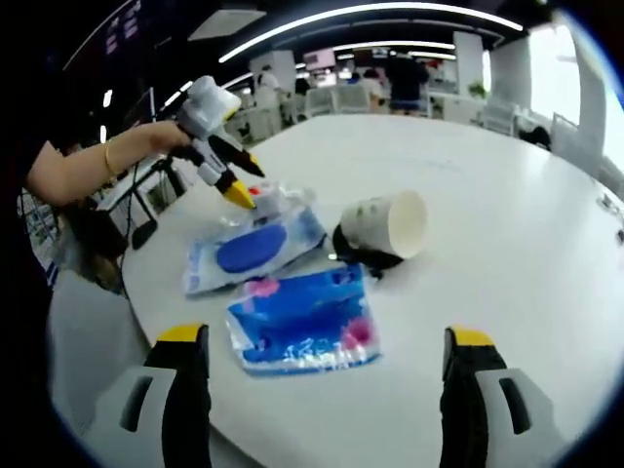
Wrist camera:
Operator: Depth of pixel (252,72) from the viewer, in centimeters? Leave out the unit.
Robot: 337.7
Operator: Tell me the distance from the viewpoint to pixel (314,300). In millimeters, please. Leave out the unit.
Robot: 199
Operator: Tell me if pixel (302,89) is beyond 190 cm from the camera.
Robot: Yes
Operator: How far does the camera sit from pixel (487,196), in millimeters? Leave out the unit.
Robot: 288
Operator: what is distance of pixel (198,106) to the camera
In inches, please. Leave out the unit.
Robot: 7.5
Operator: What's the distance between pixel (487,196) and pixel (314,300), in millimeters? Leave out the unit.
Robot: 357
